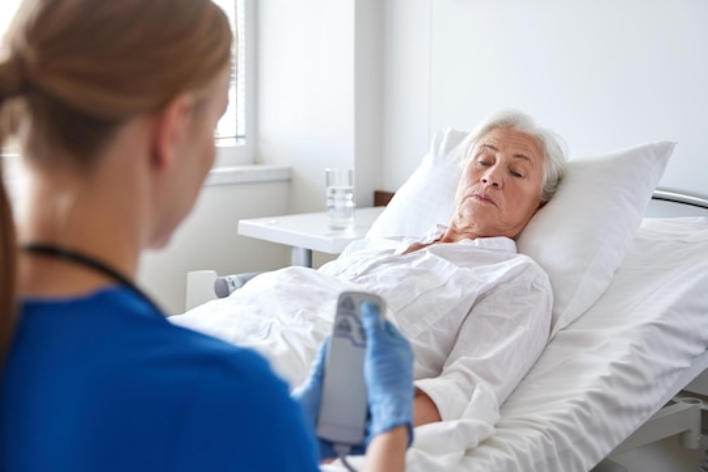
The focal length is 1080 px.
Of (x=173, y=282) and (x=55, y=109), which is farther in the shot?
(x=173, y=282)

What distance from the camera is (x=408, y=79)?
3575 millimetres

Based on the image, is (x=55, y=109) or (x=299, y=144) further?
(x=299, y=144)

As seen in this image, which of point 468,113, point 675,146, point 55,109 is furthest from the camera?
point 468,113

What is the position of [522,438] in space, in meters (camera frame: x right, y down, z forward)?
(0.29, 0.35, 1.86)

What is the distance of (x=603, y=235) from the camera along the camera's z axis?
97.5 inches

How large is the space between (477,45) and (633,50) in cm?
55

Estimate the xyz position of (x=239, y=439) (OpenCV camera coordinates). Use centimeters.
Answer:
(-9, 16, 84)

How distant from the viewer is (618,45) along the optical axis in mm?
2949

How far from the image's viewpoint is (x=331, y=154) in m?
3.76

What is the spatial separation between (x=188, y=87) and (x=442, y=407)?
1.17 m

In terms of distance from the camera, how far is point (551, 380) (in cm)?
210

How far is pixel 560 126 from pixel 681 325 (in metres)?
1.00

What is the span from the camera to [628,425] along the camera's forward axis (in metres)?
2.05

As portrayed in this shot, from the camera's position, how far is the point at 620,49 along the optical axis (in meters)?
2.94

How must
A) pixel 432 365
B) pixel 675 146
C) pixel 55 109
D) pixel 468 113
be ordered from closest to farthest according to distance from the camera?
pixel 55 109 < pixel 432 365 < pixel 675 146 < pixel 468 113

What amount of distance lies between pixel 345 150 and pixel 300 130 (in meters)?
0.26

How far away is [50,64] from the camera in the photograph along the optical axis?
83cm

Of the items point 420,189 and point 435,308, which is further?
point 420,189

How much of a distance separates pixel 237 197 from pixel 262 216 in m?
0.15

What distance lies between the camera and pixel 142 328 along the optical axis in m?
0.85

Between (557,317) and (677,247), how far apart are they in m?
0.42

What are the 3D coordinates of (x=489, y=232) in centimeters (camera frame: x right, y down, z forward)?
(32, -1, 253)
